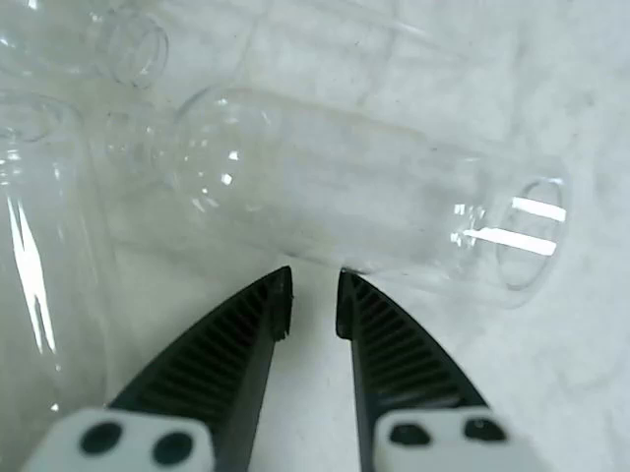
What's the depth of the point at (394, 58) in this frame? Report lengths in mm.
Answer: 166
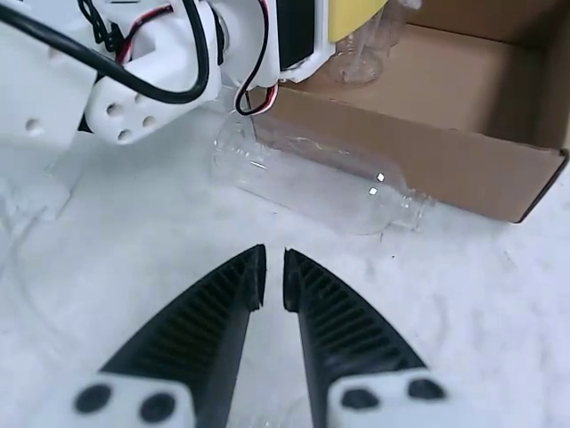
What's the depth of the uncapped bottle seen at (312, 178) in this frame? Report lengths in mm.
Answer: 229
